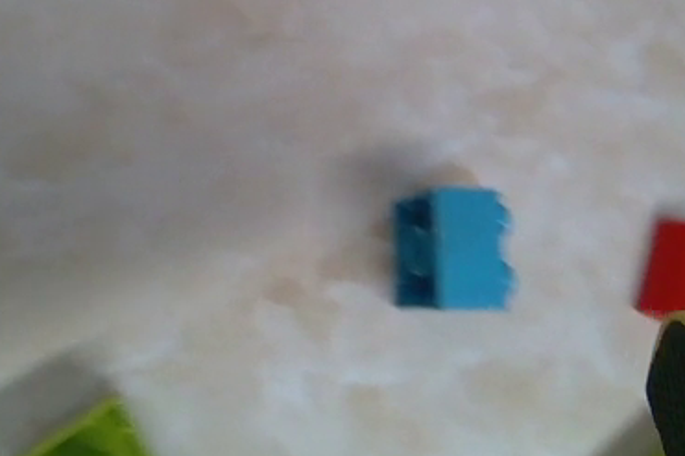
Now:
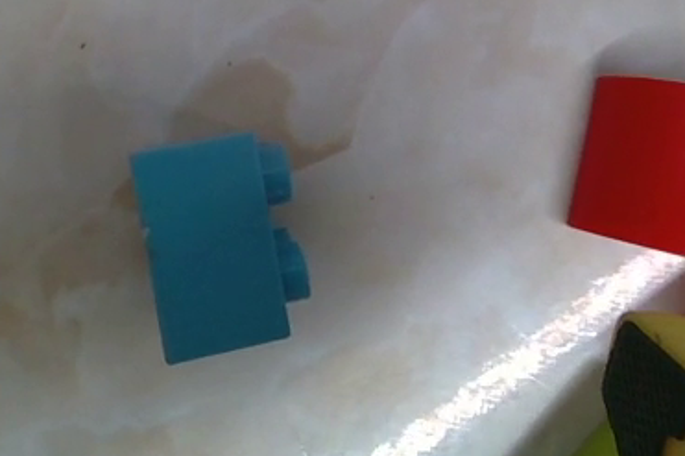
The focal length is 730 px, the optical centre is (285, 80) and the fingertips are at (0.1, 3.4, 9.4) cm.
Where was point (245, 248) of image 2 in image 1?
[488, 247]
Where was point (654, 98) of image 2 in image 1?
out of view
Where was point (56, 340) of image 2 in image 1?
[322, 312]
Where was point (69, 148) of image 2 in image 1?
[349, 194]
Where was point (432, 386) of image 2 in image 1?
[546, 400]
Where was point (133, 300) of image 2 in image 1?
[375, 295]
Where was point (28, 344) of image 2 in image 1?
[305, 311]
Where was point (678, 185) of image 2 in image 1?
out of view
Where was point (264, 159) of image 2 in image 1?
[498, 205]
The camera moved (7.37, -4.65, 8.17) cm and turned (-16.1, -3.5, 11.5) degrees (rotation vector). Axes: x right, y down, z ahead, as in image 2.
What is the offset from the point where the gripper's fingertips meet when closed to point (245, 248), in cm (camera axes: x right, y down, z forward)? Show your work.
In image 1: (488, 247)
Lens distortion: small
With the camera's turn undone = (488, 247) rotated by (16.1, 3.5, -11.5) degrees = (542, -7)
Parallax in x = 542 - 245 = 297 px
Pixels from centre = 542 - 285 = 257 px
Depth = (focal length * move right - pixels from centre * move ahead) / parallax = (730 * 7.37 - 257 * 8.17) / 297 = (5380.1 - 2099.69) / 297 = 3280.41 / 297 = 11.0 cm
Right of the camera = (x - centre x) * depth / focal length = (245 - 285) * 11.0 / 730 = -0.6 cm
Down from the camera = (y - centre y) * depth / focal length = (248 - 80) * 11.0 / 730 = 2.5 cm
Offset = (right, down, depth) - fingertips = (-0.6, 2.5, 11.0) - (0.1, 3.4, 9.4) = (-0.7, -0.9, 1.6) cm
Would the fingertips close on that exact spot? no
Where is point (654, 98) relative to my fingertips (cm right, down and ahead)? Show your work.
In image 1: out of view, so can't triangulate
Estimated depth: about 13.9 cm
Right of the camera = (x - centre x) * depth / focal length = (654 - 285) * 13.9 / 730 = 7.0 cm
Down from the camera = (y - centre y) * depth / focal length = (98 - 80) * 13.9 / 730 = 0.3 cm
Offset = (right, down, depth) - fingertips = (7.0, 0.3, 13.9) - (0.1, 3.4, 9.4) = (6.9, -3.1, 4.5) cm
Would the fingertips close on that exact spot? no
